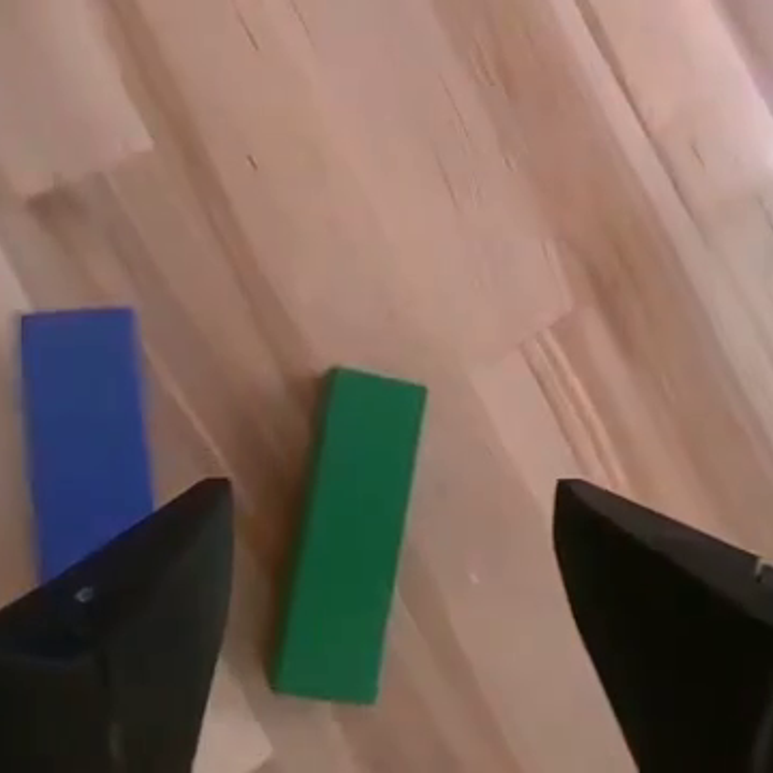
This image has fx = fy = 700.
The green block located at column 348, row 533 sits 2 in from the gripper's fingertips.
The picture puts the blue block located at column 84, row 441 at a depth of 6 in.
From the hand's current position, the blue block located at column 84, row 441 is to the left.
